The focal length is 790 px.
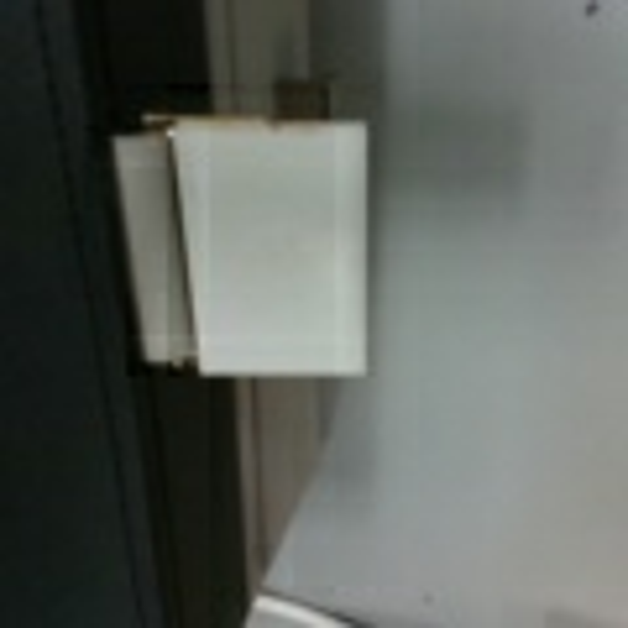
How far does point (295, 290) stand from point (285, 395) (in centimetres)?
10.1

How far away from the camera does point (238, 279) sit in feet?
0.450

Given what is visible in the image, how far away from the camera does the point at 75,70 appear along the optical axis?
0.405 feet

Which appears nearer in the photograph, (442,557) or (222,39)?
(222,39)

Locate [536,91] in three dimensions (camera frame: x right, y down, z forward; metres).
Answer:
(0.053, -0.067, 0.217)

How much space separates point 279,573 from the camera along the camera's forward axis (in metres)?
0.318

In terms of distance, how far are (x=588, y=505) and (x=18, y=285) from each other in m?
0.201

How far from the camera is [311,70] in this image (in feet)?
0.739

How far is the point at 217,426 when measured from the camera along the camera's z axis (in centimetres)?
19.0

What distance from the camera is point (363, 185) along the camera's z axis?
13.0 centimetres

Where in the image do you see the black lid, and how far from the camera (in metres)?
[65,327], 0.144 metres

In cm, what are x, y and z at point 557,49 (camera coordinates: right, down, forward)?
(5.7, -7.6, 21.1)

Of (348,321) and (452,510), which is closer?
(348,321)

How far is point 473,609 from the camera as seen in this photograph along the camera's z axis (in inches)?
11.89

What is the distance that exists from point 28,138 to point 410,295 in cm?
14.3

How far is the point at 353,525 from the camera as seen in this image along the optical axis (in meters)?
0.298

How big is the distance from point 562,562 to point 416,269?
0.120 meters

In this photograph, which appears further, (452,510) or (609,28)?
(452,510)
